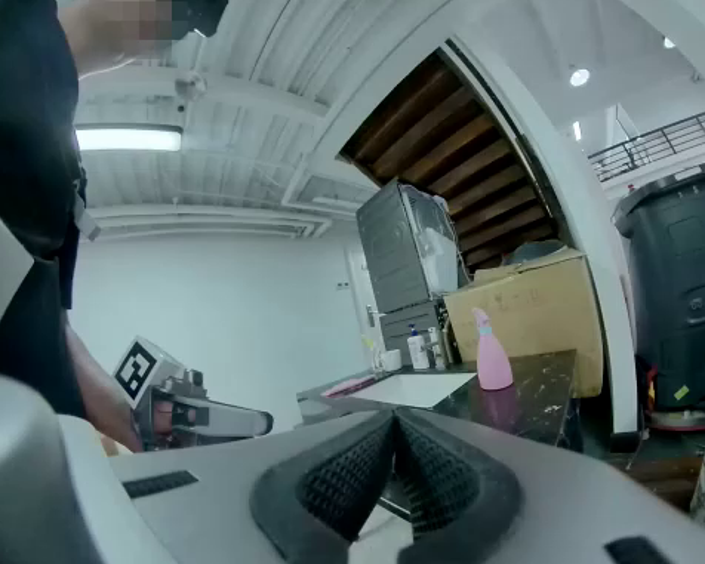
Prompt: So is the spot at pixel (471,178) further from the camera than 87 centimeters, would you say?
A. No
B. Yes
Response: B

Prompt: depth of the spot at pixel (409,113)
A. 95 centimeters
B. 56 centimeters
C. 163 centimeters
Response: C

Prompt: If I drew a straight line from the spot at pixel (279,378) to the spot at pixel (511,313), how long would it be?
A. 126 centimeters
B. 258 centimeters
C. 528 centimeters
D. 62 centimeters
Response: B

Prompt: How far does the camera sit from the spot at pixel (279,378)?
A. 528 centimeters
B. 252 centimeters
Response: B

Prompt: If you measured straight from the spot at pixel (424,319) to the spot at pixel (557,379) with a ruler, what would you get?
A. 179 centimeters
B. 50 centimeters
C. 95 centimeters
D. 338 centimeters
Response: C

Prompt: How far into the scene is the spot at pixel (557,379), counting from the camera?
A. 34 centimeters
B. 18 centimeters
Response: A

